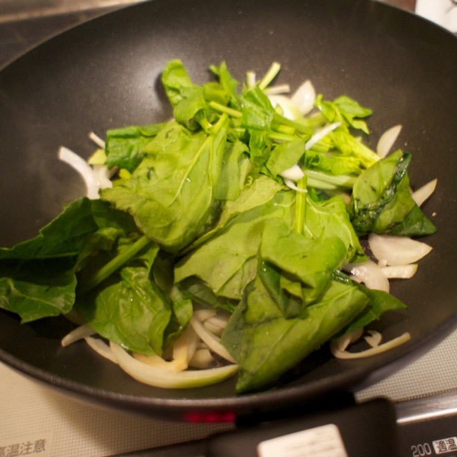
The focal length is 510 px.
What's the range from the camera to the sliced onion near (167, 375) in cm? 22.3 centimetres
Find the depth of the spinach leaf near (45, 261). I need it in cm. 22.9 centimetres
Estimate the distance from the camera to the vegetable stem near (113, 266). I need it in cm. 24.2 centimetres
Let me check the distance from the spinach leaf near (45, 261) to the sliced onion near (167, 375). I need it in cm. 7.5 centimetres
